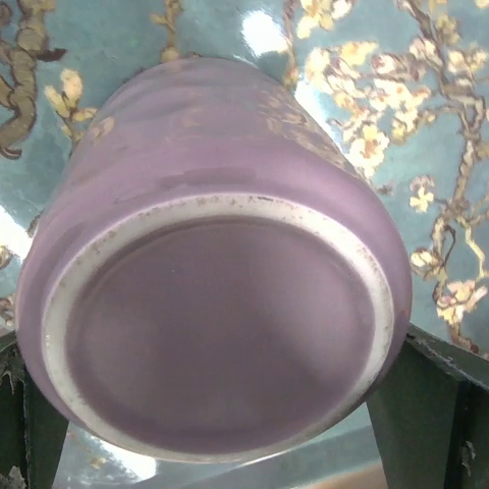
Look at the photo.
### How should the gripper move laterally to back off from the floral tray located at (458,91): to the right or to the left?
left

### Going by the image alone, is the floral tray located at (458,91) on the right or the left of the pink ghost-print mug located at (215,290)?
right

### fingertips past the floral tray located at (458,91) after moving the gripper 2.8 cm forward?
no

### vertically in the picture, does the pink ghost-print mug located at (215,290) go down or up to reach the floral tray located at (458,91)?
up

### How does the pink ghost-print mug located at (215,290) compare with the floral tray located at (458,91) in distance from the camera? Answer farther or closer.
closer

